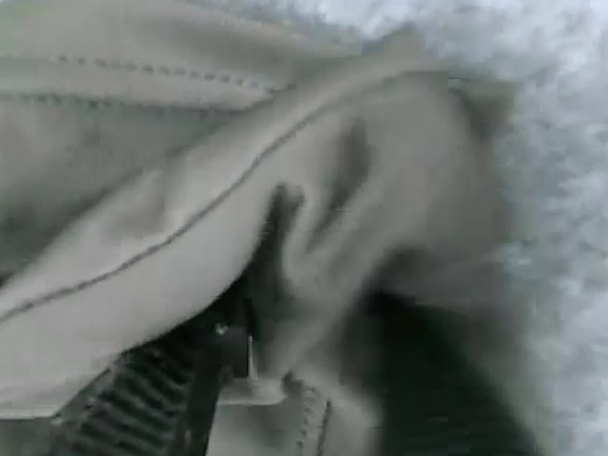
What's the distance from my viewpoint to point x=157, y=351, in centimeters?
about 10.9 centimeters
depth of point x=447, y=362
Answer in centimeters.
about 10.6 centimeters
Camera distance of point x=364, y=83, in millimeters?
about 96 millimeters
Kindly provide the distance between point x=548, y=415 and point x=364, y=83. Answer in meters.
about 0.095 meters
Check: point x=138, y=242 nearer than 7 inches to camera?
yep
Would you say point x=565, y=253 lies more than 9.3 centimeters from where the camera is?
yep
